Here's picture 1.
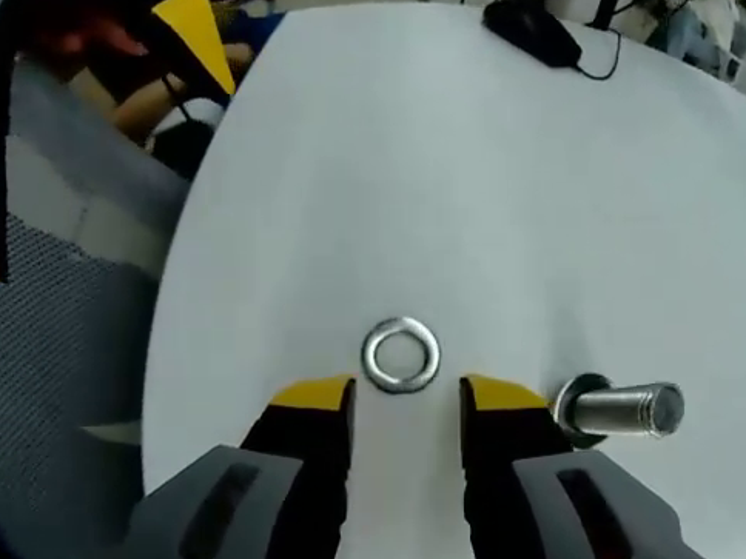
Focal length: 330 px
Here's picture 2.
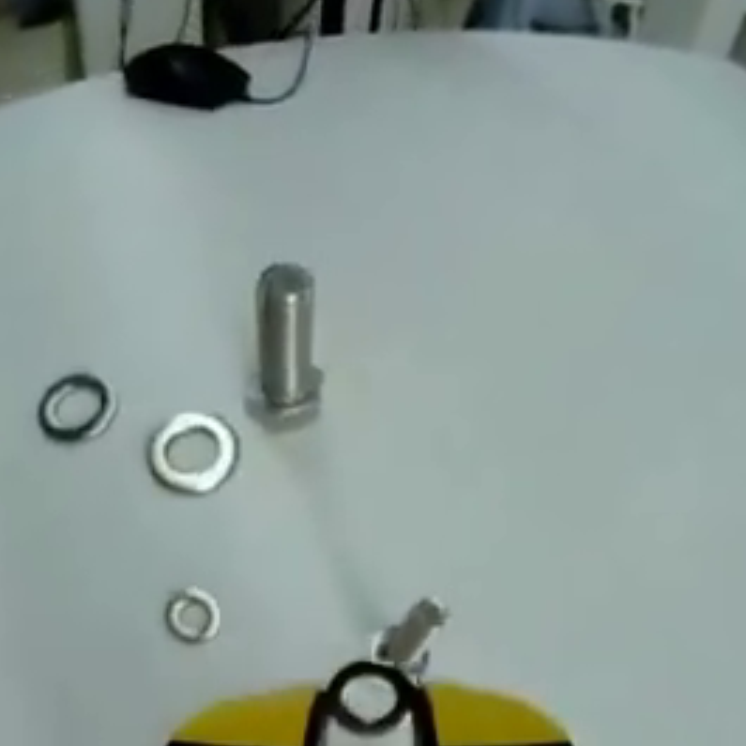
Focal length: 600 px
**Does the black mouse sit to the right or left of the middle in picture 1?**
right

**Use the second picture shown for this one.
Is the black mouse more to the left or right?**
left

